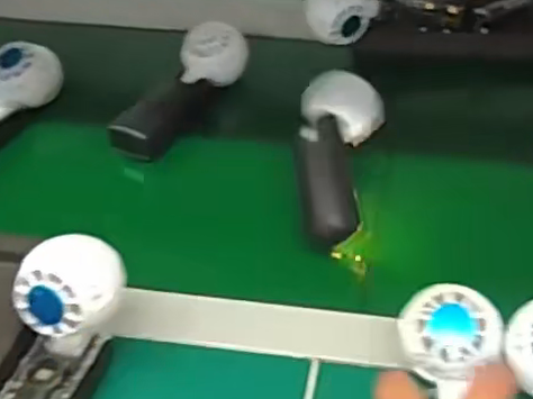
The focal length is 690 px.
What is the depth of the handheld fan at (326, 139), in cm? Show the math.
Endpoints: (351, 72), (311, 239)
True size ≈ 14.5 cm
Size in pixels = √((351 − 311)² + (239 − 72)²) = 172 px
Distance from the camera = focal length × true size ÷ size in pixels = 690 × 14.5 ÷ 172 = 58.2 cm
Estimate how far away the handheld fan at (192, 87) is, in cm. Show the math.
Endpoints: (236, 27), (128, 154)
True size ≈ 16.1 cm
Size in pixels = √((236 − 128)² + (154 − 27)²) = 167 px
Distance from the camera = focal length × true size ÷ size in pixels = 690 × 16.1 ÷ 167 = 66.5 cm
